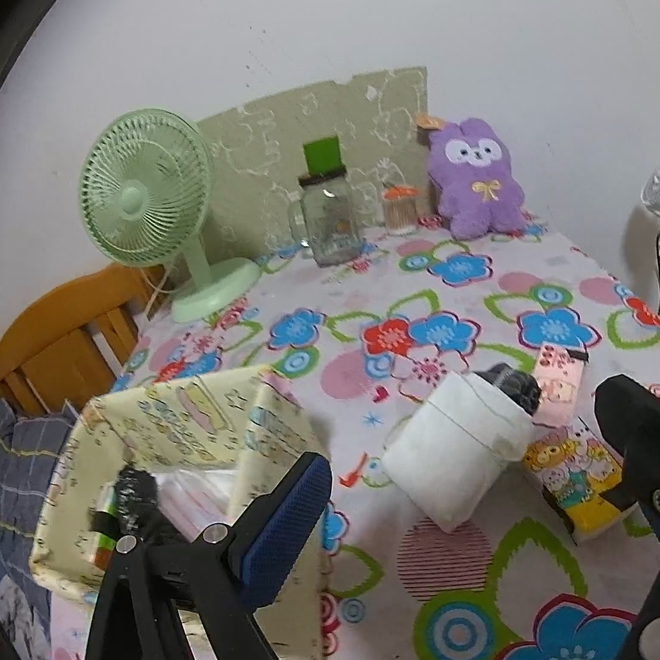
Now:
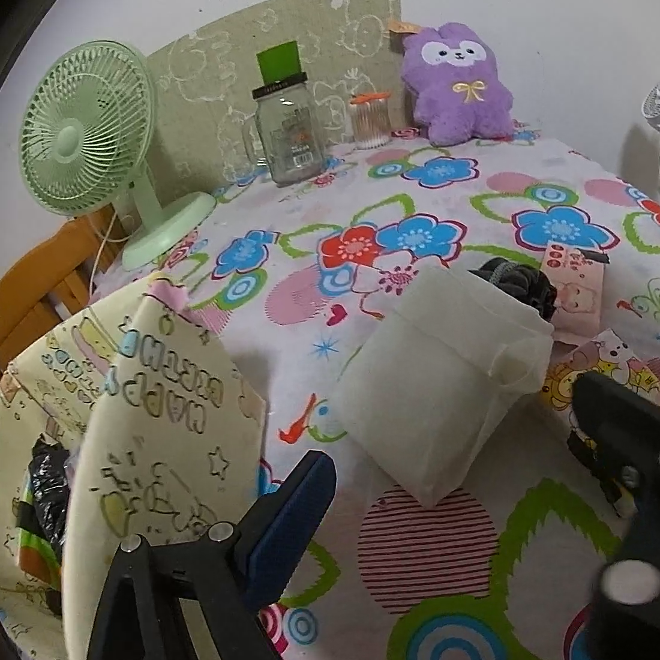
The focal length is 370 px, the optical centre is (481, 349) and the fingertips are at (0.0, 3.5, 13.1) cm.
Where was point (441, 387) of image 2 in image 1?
[458, 455]
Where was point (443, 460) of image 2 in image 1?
[458, 502]
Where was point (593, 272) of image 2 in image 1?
[575, 369]
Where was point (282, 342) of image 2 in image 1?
[338, 412]
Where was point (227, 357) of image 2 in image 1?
[308, 424]
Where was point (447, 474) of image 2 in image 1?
[460, 511]
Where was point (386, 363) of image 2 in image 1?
[421, 436]
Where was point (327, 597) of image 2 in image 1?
[373, 590]
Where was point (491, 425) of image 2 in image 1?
[491, 481]
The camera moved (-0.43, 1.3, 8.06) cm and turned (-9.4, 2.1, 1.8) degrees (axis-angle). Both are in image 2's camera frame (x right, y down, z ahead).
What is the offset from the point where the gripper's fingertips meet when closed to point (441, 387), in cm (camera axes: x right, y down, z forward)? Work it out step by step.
In image 1: (458, 455)
Lens distortion: small
Without the rotation = (458, 455) rotated by (9.4, -2.1, -1.8) degrees = (448, 393)
Parallax in x = 448 - 441 = 7 px, too small to triangulate
Depth by eye ≈ 13.6 cm
Right of the camera = (x - centre x) * depth / focal length = (441 - 481) * 13.6 / 370 = -1.5 cm
Down from the camera = (y - centre y) * depth / focal length = (387 - 349) * 13.6 / 370 = 1.4 cm
Offset = (right, down, depth) - fingertips = (-1.5, 1.4, 13.6) - (0.0, 3.5, 13.1) = (-1.5, -2.1, 0.5) cm
Would the fingertips close on that exact spot? no
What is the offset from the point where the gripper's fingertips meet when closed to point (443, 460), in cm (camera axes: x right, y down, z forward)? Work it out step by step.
In image 1: (458, 502)
Lens distortion: too large to triangulate
Depth by eye ≈ 13.2 cm
Right of the camera = (x - centre x) * depth / focal length = (443 - 481) * 13.2 / 370 = -1.4 cm
Down from the camera = (y - centre y) * depth / focal length = (460 - 349) * 13.2 / 370 = 4.0 cm
Offset = (right, down, depth) - fingertips = (-1.4, 4.0, 13.2) - (0.0, 3.5, 13.1) = (-1.4, 0.5, 0.1) cm
Would the fingertips close on that exact spot? yes
